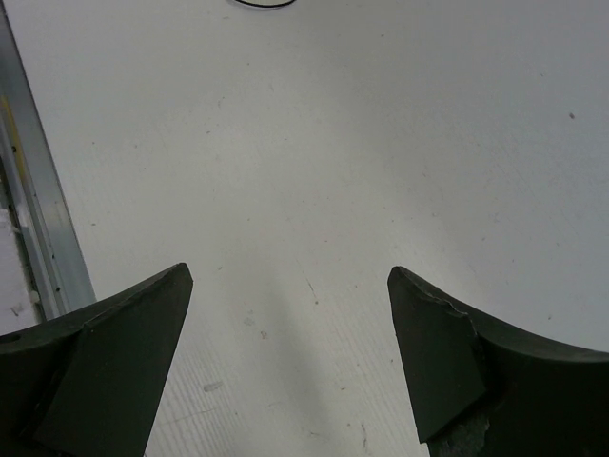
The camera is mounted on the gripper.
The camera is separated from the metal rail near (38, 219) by 308 millimetres.
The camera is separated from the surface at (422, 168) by 347 millimetres.
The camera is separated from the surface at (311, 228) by 319 millimetres.
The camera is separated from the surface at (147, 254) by 302 millimetres.
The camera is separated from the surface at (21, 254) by 296 millimetres.
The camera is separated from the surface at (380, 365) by 285 millimetres.
